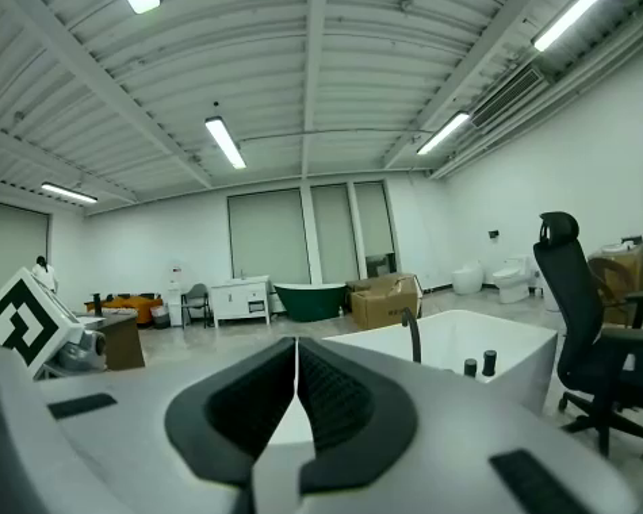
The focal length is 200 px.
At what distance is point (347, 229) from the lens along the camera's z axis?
419.8 cm

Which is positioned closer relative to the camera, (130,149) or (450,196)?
(130,149)

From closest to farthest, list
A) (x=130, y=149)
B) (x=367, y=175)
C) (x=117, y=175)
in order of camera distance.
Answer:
1. (x=130, y=149)
2. (x=117, y=175)
3. (x=367, y=175)

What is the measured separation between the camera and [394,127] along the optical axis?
2.84 metres

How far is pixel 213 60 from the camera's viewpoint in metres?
1.16

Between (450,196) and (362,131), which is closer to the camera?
(362,131)

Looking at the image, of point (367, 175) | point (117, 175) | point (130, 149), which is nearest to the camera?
point (130, 149)

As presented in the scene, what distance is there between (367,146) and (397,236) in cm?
189.7

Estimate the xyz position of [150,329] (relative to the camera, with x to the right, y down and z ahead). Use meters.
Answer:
(-3.025, 1.411, 2.889)

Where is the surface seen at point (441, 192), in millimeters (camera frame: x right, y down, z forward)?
(2857, -1436, 4366)

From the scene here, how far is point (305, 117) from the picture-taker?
2118 mm

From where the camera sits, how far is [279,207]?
3922 millimetres

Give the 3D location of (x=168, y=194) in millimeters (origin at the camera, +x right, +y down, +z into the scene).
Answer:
(-3140, -1257, 3374)

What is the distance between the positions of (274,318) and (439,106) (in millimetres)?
4177

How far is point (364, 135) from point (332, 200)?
1487 millimetres

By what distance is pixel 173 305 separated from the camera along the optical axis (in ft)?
10.39

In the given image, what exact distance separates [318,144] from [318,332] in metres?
2.94

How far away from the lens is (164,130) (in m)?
1.84

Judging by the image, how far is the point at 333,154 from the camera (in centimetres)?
353.7

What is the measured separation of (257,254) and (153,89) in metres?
3.11

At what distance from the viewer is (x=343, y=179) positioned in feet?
13.55

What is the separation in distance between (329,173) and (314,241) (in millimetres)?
1391

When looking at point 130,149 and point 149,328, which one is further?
point 149,328
